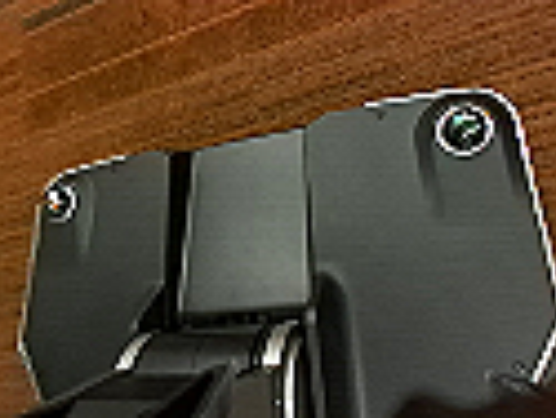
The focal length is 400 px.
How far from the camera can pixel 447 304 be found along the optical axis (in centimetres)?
38.0

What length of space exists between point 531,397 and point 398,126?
0.929 feet

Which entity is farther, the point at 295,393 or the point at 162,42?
the point at 162,42

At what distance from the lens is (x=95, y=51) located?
3.185 ft

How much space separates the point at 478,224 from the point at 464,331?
104 millimetres

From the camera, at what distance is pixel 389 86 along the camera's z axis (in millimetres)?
704

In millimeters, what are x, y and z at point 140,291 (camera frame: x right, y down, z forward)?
(-169, 102, 510)

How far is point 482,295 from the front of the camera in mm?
372

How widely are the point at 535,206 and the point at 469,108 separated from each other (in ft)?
0.387

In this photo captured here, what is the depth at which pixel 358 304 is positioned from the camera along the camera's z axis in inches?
15.93

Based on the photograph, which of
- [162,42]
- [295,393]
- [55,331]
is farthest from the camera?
[162,42]

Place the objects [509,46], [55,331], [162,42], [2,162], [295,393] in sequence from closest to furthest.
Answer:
[295,393], [55,331], [509,46], [162,42], [2,162]

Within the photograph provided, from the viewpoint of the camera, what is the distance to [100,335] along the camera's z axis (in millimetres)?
516

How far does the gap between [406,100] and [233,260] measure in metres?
0.277

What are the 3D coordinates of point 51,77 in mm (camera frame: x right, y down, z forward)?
(-548, -320, 1016)

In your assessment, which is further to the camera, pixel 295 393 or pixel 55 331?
pixel 55 331

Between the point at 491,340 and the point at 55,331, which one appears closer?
the point at 491,340

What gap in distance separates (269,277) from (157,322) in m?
0.145

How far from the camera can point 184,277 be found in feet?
1.695

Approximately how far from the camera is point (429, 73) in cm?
68.2

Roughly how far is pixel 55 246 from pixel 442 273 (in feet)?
1.659

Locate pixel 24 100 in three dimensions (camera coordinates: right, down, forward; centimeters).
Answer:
(-63.1, -27.3, 105.1)

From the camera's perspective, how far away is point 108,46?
3.141 feet
